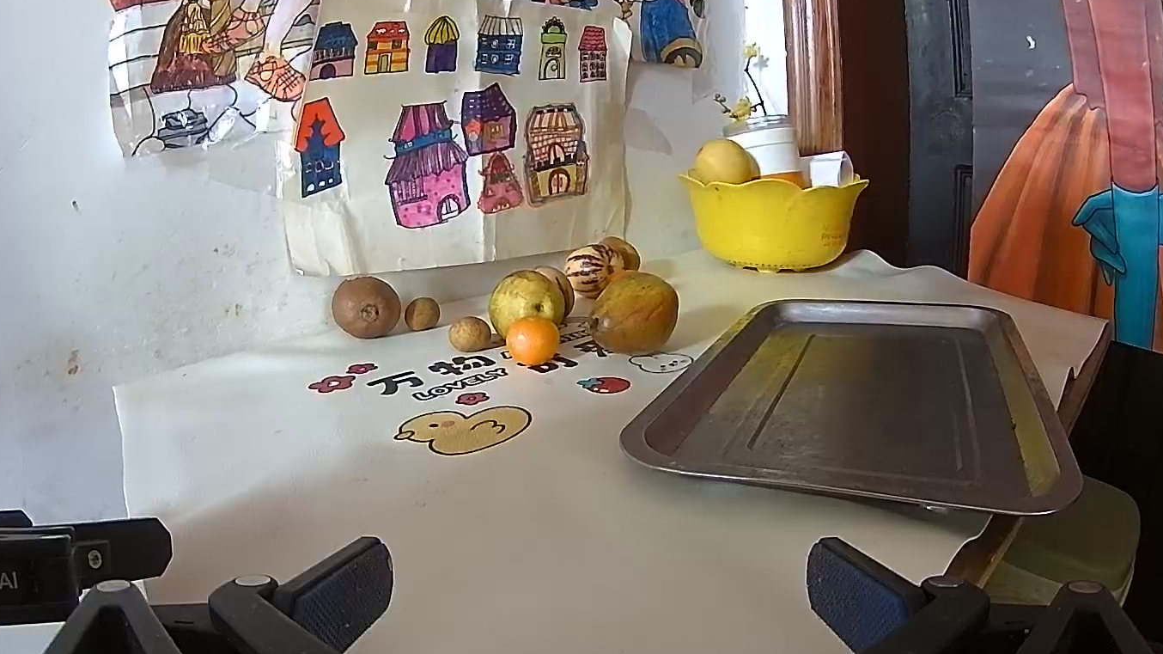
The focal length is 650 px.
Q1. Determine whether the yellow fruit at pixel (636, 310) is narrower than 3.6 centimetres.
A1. no

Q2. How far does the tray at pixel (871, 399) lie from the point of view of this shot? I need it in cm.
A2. 33.9 centimetres

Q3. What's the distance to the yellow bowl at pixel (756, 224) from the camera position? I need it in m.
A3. 0.621 metres

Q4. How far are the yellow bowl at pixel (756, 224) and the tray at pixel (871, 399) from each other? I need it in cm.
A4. 32.9 centimetres

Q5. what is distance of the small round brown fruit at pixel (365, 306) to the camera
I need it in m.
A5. 0.470 metres

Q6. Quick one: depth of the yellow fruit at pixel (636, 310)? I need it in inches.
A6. 15.8 inches

